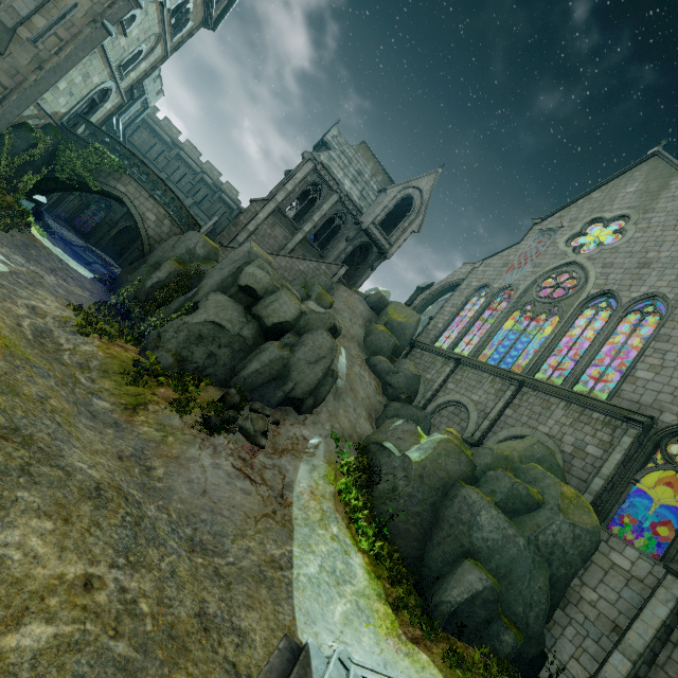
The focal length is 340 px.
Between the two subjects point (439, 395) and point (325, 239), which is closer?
point (439, 395)

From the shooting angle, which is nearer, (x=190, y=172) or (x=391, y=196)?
(x=391, y=196)

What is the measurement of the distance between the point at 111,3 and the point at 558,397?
30.5 m

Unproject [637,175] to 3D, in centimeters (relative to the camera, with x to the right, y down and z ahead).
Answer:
(2103, -1154, 2391)

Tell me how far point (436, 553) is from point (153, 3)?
30.7m

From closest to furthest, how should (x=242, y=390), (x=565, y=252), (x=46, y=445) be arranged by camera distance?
(x=46, y=445)
(x=242, y=390)
(x=565, y=252)

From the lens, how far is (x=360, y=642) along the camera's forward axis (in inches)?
313

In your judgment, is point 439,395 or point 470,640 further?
point 439,395

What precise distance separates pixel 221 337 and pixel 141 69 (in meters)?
21.2

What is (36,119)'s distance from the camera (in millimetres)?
18266

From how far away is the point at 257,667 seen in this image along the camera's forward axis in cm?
568

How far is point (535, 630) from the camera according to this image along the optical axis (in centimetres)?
1039

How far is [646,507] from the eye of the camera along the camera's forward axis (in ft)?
49.5

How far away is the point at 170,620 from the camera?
5.30 metres

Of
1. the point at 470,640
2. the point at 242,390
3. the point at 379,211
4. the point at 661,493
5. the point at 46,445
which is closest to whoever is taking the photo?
the point at 46,445

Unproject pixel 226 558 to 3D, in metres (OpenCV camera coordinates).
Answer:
(-2.63, 5.12, 7.89)

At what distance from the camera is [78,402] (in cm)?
960

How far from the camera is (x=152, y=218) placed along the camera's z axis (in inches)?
897

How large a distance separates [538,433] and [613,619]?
7232 millimetres

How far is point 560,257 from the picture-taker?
2373cm

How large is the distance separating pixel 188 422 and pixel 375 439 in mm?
8636

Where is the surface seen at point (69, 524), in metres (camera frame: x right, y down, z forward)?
(-4.22, 2.91, 5.30)

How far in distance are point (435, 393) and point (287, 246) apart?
56.5ft
